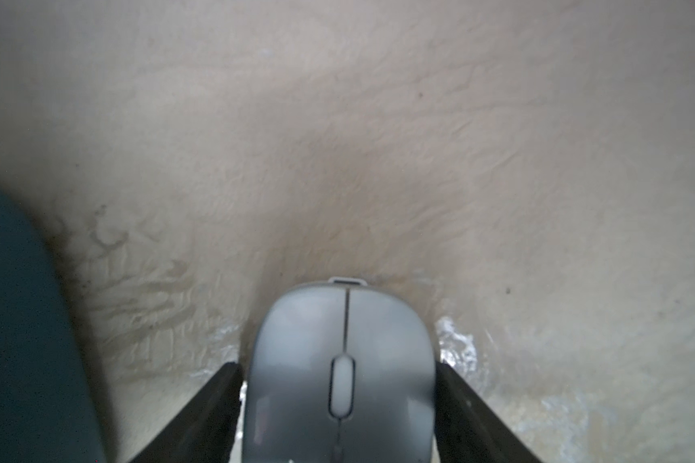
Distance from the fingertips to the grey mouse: 2.1 cm.
